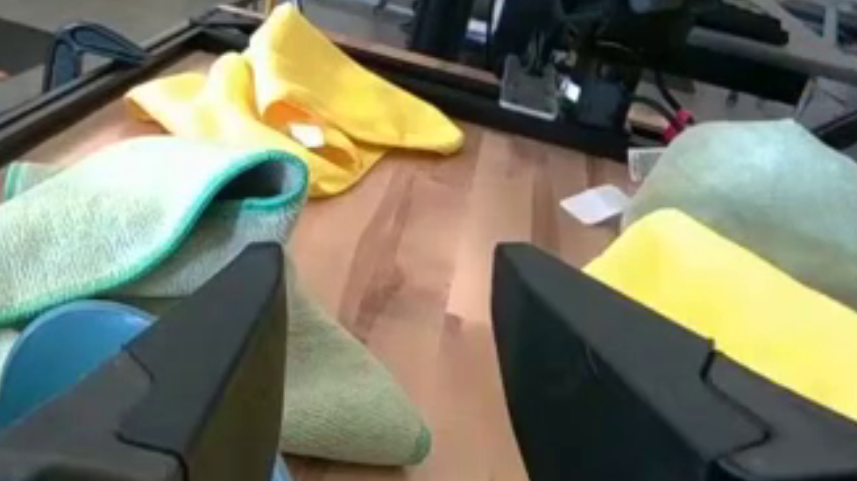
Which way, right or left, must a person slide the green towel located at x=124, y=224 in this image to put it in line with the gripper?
right

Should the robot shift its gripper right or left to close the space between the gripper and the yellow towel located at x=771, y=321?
right

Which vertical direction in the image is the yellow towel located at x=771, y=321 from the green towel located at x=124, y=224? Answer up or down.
down

